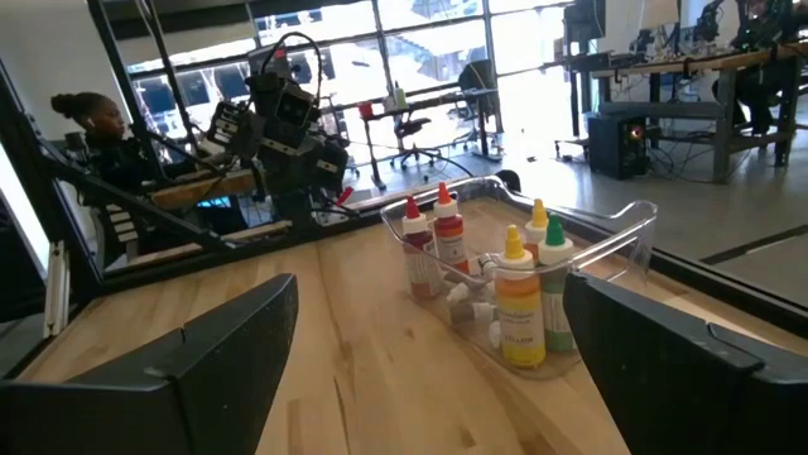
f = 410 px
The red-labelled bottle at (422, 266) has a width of 37 mm.
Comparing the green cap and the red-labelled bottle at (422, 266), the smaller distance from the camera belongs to the green cap.
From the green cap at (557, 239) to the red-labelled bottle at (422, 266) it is 181 mm.
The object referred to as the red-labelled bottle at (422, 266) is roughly 121 mm long.
